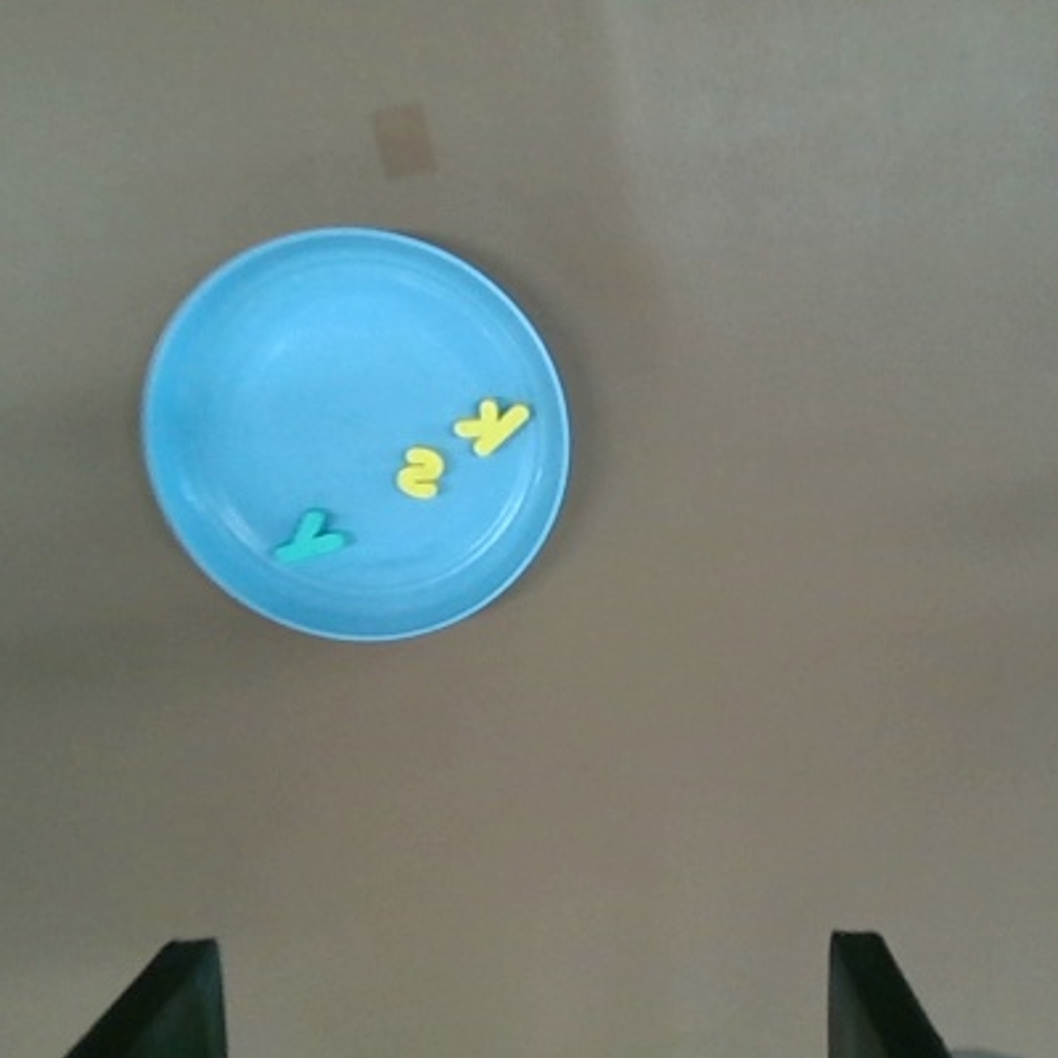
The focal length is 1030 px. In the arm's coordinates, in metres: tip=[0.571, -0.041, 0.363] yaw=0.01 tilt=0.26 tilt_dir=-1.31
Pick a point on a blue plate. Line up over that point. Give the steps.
Blue plate: pixel (331, 355)
Spot straight below the gripper: (523, 450)
Offset right in the image: about -0.090 m
Offset up in the image: about 0.049 m
Image right, in the arm's axes = (cos(yaw), sin(yaw)) = (cos(0.01), sin(0.01)) = (1.000, 0.010)
Image up, in the arm's axes = (-sin(yaw), cos(yaw)) = (-0.010, 1.000)
Move = offset right * image right + offset up * image up = -0.090 * (1.000, 0.010) + 0.049 * (-0.010, 1.000) = (-0.090, 0.048) m
Target = tip + move = (0.571, -0.041) + (-0.090, 0.048) = (0.481, 0.007) m
Length of the move = sqrt((-0.090)^2 + 0.048^2) = 0.102 m
Lined up before the move (within 0.02 m)? 0.102 >= 0.02, so no
